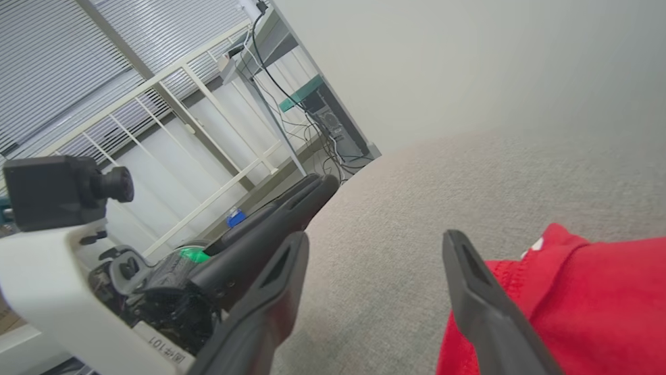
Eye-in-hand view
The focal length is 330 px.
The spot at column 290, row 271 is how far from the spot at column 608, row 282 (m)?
approx. 0.105 meters

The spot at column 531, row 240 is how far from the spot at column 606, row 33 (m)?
approx. 0.484 meters

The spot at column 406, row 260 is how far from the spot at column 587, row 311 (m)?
approx. 0.178 meters

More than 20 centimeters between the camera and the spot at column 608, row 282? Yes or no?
no

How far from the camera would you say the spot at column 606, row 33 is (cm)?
approx. 47.5 centimeters

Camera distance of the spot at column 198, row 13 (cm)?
approx. 236.1 centimeters

